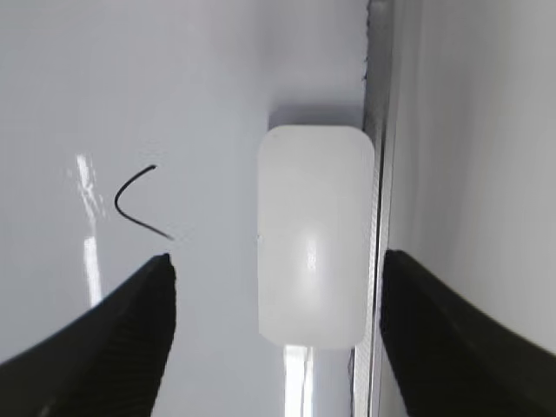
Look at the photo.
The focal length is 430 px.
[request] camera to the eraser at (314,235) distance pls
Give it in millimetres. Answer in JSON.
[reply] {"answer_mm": 267}
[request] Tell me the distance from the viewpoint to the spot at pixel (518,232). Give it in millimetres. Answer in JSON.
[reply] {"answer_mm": 256}
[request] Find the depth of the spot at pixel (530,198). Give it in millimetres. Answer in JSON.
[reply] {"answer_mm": 250}
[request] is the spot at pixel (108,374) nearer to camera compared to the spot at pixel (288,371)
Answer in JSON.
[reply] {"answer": true}
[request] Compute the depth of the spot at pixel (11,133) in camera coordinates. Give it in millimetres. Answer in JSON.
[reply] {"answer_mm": 284}
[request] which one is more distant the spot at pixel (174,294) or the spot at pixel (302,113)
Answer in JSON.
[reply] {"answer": "spot at pixel (302,113)"}
